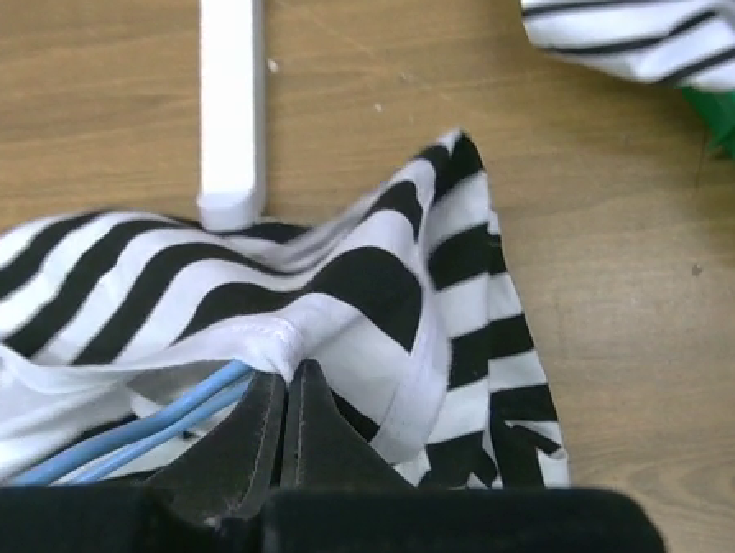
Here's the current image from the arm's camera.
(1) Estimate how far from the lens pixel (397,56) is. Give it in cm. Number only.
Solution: 34.1
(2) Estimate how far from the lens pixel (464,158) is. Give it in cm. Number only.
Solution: 27.3
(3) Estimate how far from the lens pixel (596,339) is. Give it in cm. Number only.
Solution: 30.5
